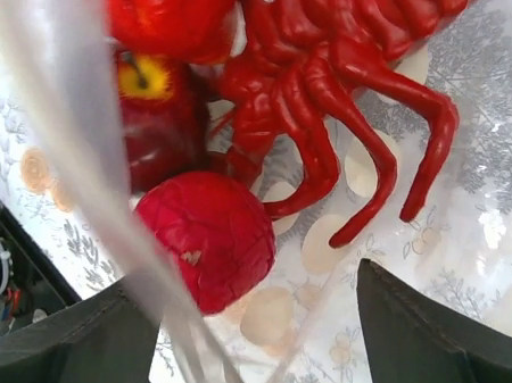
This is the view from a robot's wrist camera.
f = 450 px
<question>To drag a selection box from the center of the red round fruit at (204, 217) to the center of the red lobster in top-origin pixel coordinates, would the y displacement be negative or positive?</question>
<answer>negative</answer>
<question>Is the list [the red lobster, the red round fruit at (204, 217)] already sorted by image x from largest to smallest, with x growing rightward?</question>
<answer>yes</answer>
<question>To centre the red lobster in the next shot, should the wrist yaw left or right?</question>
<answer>right</answer>
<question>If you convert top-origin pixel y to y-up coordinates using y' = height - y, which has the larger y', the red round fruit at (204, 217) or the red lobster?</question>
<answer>the red lobster</answer>
